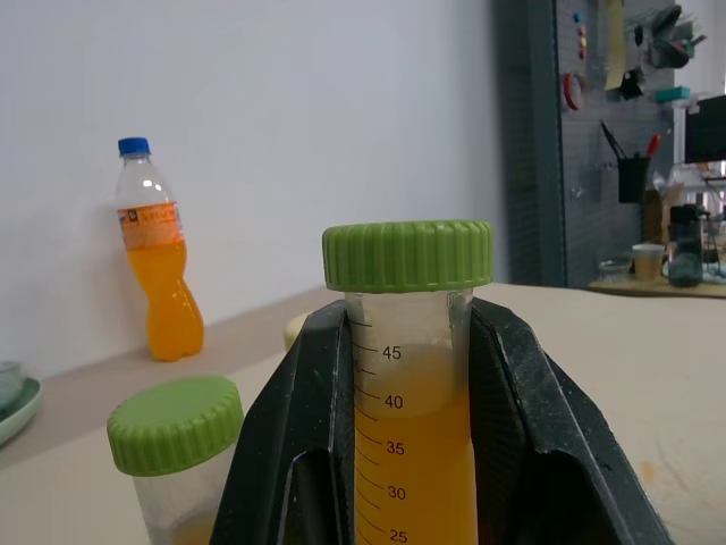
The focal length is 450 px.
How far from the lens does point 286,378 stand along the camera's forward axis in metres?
0.073

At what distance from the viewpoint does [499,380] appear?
0.069 metres

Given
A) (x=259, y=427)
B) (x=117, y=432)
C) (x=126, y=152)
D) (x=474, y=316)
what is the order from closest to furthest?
(x=259, y=427) < (x=474, y=316) < (x=117, y=432) < (x=126, y=152)

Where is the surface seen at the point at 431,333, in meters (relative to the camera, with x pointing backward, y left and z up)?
(-0.084, -0.013, -0.011)

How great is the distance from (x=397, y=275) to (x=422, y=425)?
31 mm

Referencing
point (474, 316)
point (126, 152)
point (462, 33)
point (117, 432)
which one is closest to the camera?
point (474, 316)

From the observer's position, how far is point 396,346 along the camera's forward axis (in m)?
0.085

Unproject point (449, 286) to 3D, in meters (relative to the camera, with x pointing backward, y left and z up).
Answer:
(-0.077, -0.015, -0.002)

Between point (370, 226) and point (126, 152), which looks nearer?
point (370, 226)

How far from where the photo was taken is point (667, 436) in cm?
27.7

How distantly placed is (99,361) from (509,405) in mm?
590

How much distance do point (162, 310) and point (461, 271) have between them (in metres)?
0.499

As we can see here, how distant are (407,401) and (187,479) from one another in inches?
2.79

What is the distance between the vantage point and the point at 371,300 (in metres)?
0.084

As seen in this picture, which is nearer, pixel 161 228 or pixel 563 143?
pixel 161 228

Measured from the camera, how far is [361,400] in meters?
0.090

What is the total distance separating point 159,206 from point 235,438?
1.395ft

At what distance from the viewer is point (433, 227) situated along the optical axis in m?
0.076

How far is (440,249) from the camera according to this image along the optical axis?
76 millimetres

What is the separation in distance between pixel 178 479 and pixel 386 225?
91 millimetres

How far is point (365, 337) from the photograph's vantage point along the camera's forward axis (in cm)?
8.8

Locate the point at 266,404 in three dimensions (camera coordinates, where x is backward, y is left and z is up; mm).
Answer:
(-68, 15, -20)

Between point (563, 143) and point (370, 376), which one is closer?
point (370, 376)
